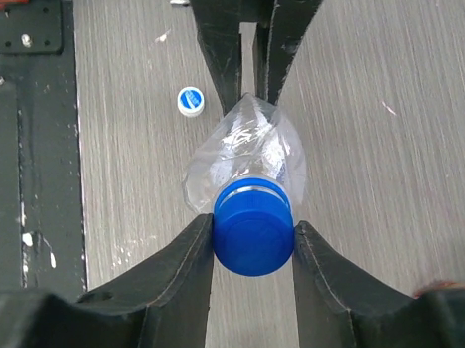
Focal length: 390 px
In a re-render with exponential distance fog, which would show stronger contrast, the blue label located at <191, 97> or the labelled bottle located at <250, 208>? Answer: The labelled bottle
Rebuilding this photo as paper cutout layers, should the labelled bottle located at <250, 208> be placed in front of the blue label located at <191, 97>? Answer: Yes
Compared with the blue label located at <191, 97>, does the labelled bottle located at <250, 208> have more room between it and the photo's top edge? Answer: Yes
